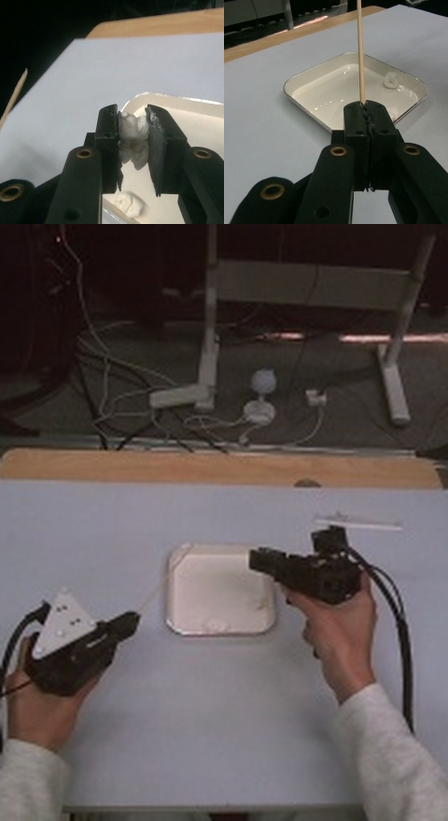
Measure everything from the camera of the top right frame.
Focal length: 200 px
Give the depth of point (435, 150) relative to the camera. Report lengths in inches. around 8 inches
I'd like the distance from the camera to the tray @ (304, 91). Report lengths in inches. around 11 inches
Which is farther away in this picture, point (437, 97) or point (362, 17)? point (362, 17)
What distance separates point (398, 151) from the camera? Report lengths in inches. around 3 inches
